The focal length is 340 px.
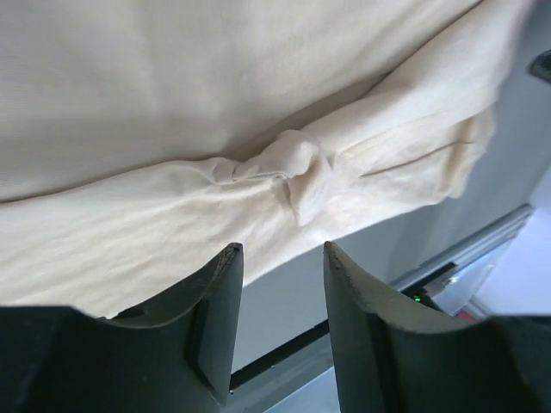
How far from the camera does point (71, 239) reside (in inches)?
5.85

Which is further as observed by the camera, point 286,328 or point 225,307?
point 286,328

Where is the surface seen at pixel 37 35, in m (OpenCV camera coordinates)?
(-0.073, -0.052, 0.101)

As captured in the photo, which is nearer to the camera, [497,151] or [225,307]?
[225,307]

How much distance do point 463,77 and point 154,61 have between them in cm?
18.4

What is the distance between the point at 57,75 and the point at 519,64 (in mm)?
314

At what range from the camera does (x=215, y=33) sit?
0.13 m

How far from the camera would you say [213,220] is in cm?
18.2

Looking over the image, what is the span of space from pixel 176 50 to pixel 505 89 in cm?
27.8

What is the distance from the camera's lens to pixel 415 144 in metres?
0.23

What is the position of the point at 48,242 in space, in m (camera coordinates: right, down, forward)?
(-0.100, 0.015, 0.144)

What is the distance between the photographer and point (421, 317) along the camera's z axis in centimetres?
7.0

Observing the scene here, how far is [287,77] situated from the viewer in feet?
0.52

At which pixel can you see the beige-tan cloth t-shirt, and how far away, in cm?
(215, 103), 14.7 cm

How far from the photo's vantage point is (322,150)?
0.587 ft

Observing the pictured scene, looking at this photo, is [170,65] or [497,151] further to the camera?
[497,151]

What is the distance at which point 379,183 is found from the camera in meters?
0.23

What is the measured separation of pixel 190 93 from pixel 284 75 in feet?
0.15
